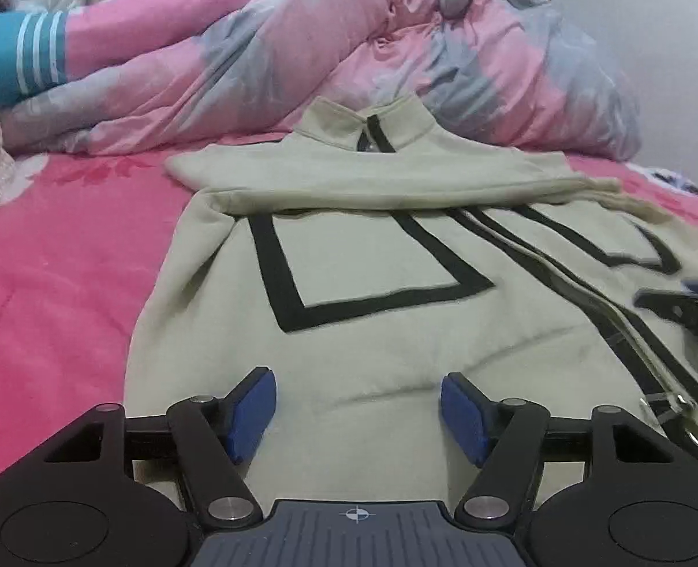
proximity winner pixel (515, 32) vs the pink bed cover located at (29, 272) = The pink bed cover located at (29, 272)
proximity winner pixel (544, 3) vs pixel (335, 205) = Pixel (335, 205)
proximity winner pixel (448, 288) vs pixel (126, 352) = Pixel (126, 352)
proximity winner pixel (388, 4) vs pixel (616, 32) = Pixel (388, 4)
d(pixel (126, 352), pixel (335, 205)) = 18 centimeters
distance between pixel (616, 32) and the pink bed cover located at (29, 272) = 209 centimeters
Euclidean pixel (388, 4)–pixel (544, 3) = 43 centimeters
